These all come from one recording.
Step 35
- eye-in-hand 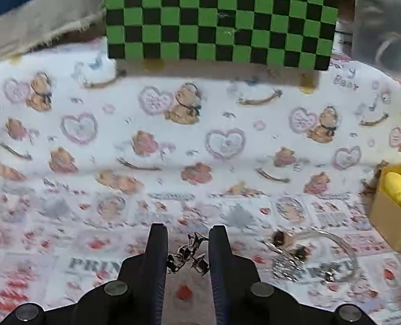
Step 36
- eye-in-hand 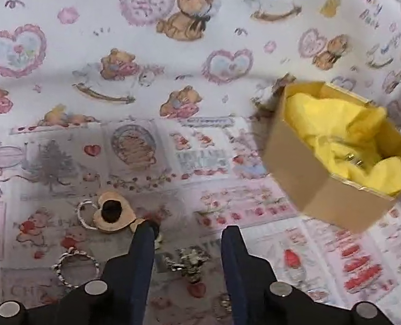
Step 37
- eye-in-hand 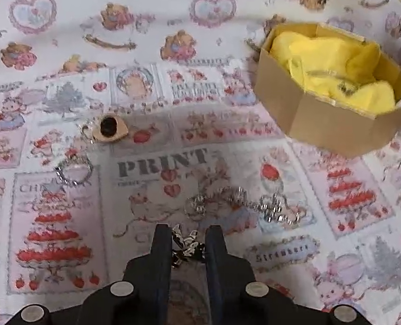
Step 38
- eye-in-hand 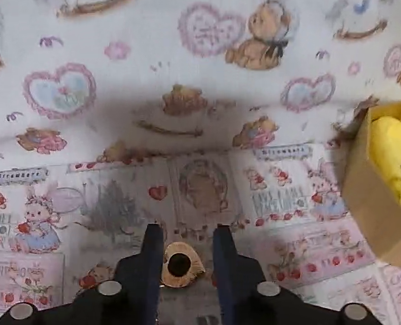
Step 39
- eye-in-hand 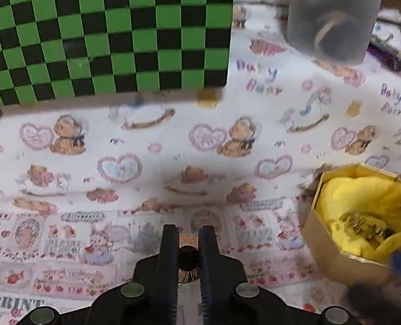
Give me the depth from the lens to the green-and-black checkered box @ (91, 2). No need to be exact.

About 13 centimeters.

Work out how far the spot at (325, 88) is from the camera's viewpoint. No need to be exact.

About 21 centimeters.

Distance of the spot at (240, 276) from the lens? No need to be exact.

About 9 centimeters.

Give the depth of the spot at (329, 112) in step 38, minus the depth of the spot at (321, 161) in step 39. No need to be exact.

-9 centimeters.

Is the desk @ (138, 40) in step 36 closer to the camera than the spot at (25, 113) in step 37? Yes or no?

Yes.

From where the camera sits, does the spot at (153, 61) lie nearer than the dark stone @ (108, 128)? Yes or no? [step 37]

No.

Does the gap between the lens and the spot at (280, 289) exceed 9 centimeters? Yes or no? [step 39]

Yes.

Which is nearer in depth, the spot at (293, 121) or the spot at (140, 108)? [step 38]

The spot at (140, 108).

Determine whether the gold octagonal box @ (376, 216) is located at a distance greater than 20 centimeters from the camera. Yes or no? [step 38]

No.

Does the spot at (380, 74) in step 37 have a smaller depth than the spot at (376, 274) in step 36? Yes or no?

No.

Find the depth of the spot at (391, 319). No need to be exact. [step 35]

About 16 centimeters.

